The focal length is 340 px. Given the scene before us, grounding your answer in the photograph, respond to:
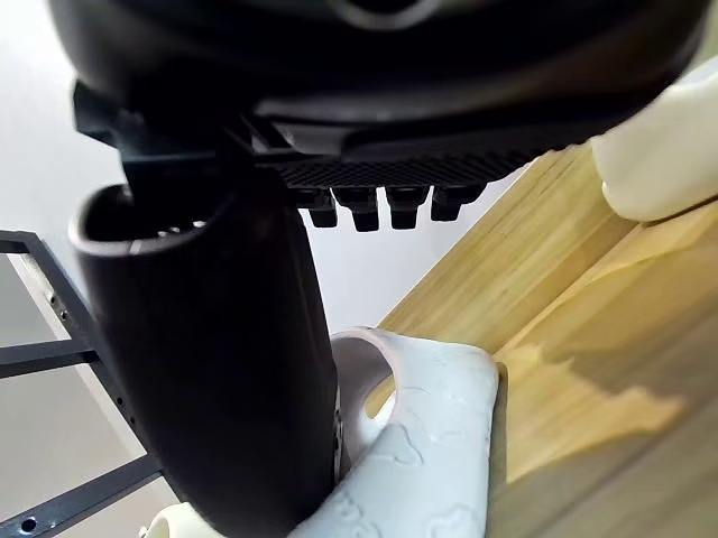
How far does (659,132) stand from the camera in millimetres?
108

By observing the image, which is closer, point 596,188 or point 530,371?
point 530,371

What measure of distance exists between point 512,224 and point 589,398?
0.128 meters

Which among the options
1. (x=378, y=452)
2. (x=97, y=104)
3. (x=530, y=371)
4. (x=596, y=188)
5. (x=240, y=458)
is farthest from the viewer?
(x=596, y=188)

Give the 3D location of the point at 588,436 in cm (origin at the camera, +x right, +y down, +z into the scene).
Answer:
(4.8, 3.5, 7.2)

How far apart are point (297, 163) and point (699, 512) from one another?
3.44 inches

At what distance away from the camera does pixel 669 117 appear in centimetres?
10.2

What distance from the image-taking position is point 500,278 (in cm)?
19.5

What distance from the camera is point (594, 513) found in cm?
6.2

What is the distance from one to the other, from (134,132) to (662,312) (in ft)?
0.436

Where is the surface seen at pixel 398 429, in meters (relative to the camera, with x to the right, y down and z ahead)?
(0.010, 0.046, 0.099)

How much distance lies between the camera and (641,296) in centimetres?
11.5

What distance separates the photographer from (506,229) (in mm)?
195

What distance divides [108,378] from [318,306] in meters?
0.437

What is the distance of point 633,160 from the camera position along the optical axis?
123mm

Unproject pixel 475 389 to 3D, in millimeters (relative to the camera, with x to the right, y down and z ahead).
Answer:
(37, 40, 115)

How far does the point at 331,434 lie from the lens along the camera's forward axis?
91mm

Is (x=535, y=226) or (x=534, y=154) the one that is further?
(x=535, y=226)

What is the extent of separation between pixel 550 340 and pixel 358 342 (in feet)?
0.257

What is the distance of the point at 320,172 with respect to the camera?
66mm

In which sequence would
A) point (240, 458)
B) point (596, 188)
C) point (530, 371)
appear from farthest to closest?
point (596, 188) → point (530, 371) → point (240, 458)

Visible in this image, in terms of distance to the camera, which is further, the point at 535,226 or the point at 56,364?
the point at 56,364

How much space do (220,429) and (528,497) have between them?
65mm
